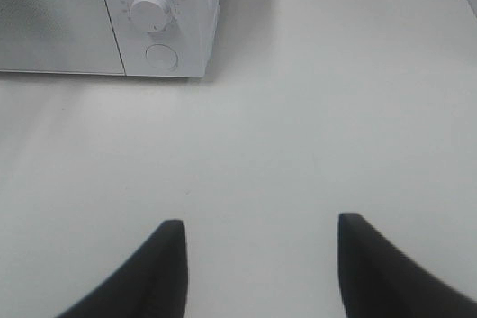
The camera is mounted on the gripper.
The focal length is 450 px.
Query: how far to strafe and how far to raise or lower to aim at the microwave at x=107, y=2
(Unit: cm)
Result: Approximately 14 cm left and 3 cm up.
Query: The round button at x=161, y=56 closer than 28 cm to the fingertips? (yes/no)
Result: No.
Query: Measured only along the gripper's pointing direction, how far away from the fingertips is the microwave at x=107, y=2? (Unit: cm)
Result: The microwave at x=107, y=2 is 37 cm ahead.
